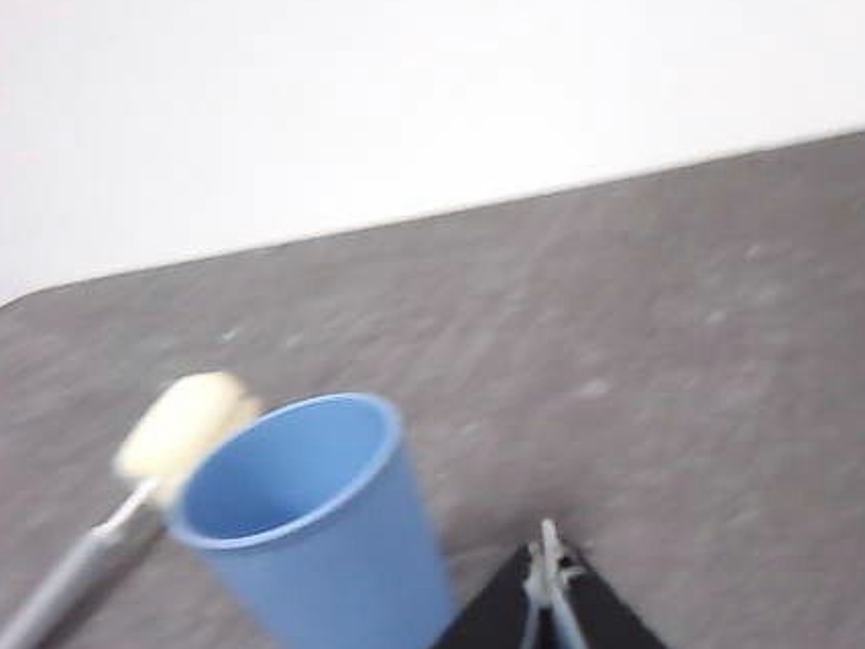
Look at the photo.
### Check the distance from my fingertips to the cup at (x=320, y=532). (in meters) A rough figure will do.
Something like 0.17 m.

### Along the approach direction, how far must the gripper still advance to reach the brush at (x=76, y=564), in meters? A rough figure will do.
0.29 m.

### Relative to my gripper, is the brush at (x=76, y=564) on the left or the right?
Left.

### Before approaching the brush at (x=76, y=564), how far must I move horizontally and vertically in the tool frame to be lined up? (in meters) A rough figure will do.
Go 0.24 m left and 0.18 m down.

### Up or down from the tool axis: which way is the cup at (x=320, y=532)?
Move the gripper down.

